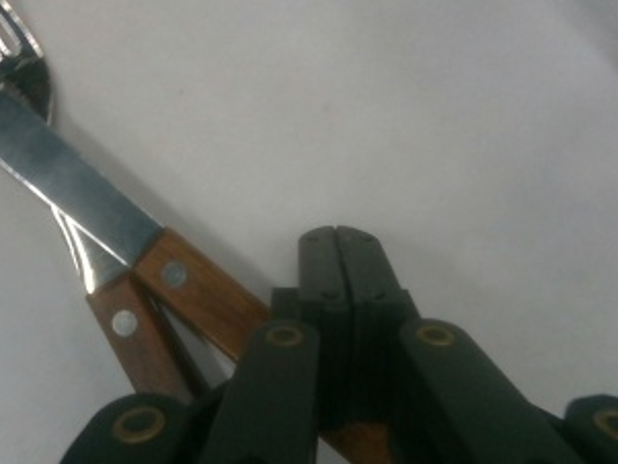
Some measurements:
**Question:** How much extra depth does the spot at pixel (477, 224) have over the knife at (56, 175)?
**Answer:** The spot at pixel (477, 224) is 0.025 m farther back.

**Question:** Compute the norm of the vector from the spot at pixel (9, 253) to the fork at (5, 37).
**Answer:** Looks like 0.057 m.

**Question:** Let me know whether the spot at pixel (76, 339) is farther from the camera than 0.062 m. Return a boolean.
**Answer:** True

